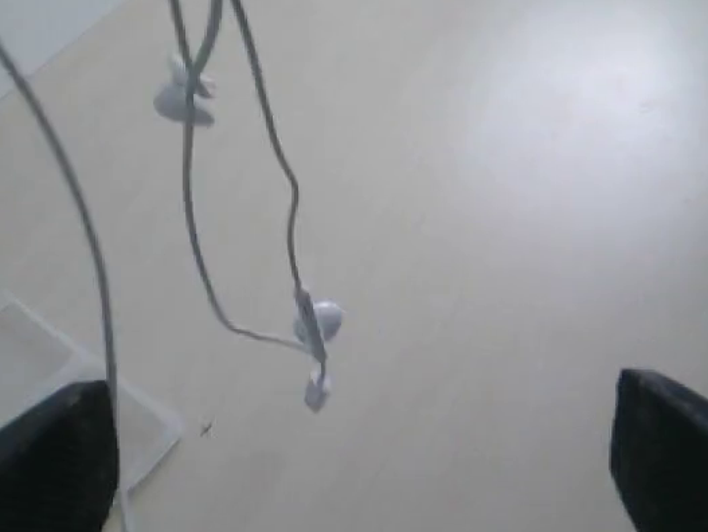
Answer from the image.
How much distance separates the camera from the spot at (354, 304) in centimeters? 49.2 centimeters
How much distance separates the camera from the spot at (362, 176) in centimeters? 57.4 centimeters
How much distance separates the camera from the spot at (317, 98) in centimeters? 64.2 centimeters
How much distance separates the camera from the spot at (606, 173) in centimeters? 56.5 centimeters
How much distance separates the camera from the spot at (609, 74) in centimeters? 64.6 centimeters
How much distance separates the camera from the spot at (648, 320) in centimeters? 47.5 centimeters
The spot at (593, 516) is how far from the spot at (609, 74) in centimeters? 43.2 centimeters
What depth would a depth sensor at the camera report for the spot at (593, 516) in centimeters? 39.6 centimeters
